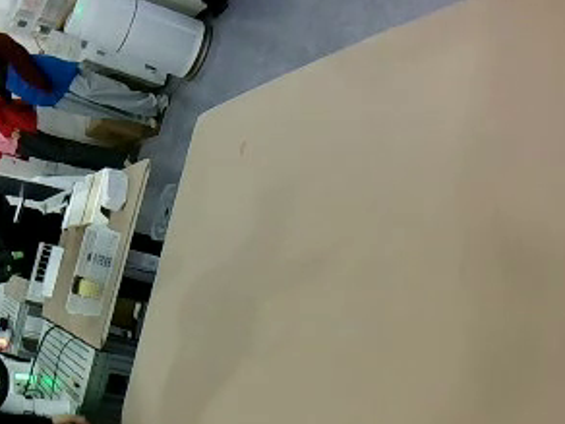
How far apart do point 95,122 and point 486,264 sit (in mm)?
4568

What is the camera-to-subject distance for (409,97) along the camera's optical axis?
727 millimetres

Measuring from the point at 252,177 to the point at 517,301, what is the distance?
55.0cm

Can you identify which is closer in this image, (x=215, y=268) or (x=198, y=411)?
(x=198, y=411)

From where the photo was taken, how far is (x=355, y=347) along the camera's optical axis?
67.8 cm

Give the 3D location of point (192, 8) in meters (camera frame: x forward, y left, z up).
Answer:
(4.446, 0.555, 1.335)

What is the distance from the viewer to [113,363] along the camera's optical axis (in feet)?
6.819

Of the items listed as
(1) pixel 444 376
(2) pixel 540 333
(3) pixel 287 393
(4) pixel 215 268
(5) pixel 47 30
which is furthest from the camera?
(5) pixel 47 30

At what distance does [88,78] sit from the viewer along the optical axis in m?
4.779

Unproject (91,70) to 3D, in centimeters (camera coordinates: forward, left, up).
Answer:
(470.8, 129.7, 100.5)

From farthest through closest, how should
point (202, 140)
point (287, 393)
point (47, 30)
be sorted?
point (47, 30)
point (202, 140)
point (287, 393)

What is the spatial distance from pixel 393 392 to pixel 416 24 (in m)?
0.399

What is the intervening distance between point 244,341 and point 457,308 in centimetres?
37.3

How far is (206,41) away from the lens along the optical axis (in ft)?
14.647

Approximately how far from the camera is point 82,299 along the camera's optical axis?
2.134m

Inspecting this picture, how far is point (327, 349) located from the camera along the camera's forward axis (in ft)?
2.356

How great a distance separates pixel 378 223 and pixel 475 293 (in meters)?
0.171

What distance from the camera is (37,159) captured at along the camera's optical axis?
5266 mm

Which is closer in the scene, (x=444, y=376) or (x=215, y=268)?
(x=444, y=376)

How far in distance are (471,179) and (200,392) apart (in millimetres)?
520

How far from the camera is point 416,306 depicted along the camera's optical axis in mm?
619

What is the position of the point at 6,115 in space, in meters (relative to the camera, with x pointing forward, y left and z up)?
(4.899, 2.011, 0.756)

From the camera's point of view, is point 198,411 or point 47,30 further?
point 47,30
